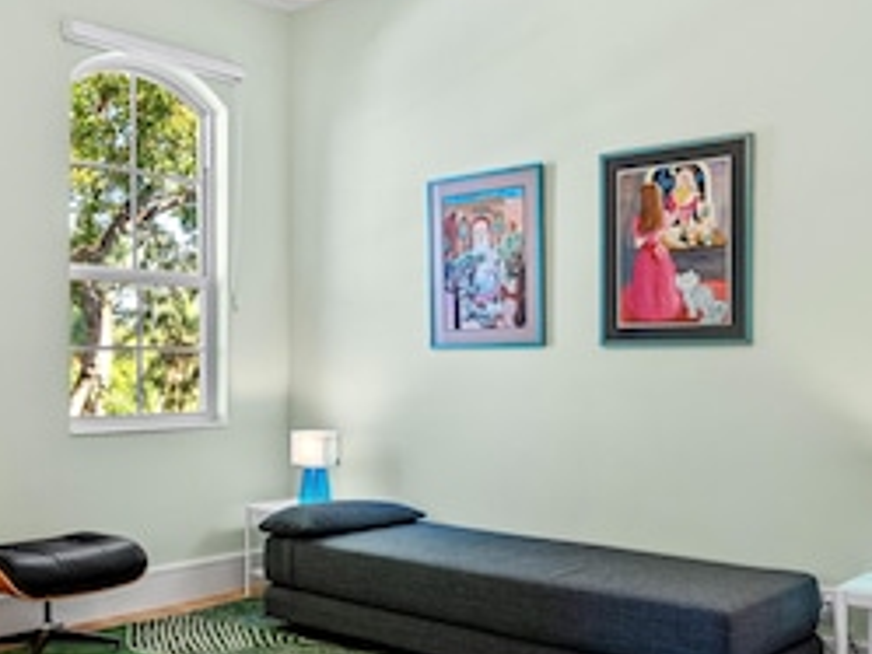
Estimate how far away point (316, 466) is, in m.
4.914
